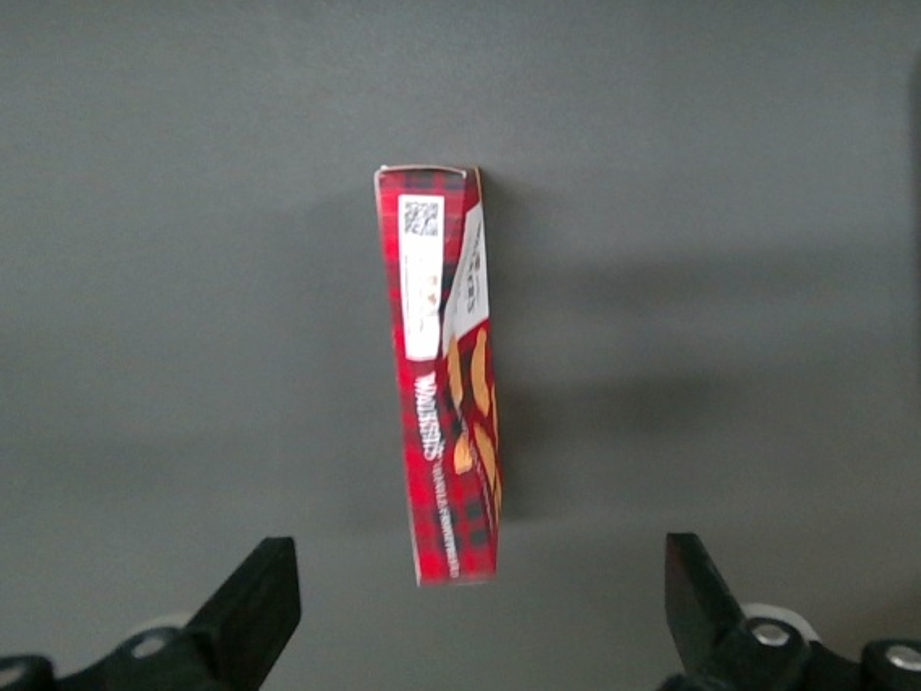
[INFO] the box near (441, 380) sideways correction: 2.6 centimetres left
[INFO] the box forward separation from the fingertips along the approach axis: 14.0 centimetres
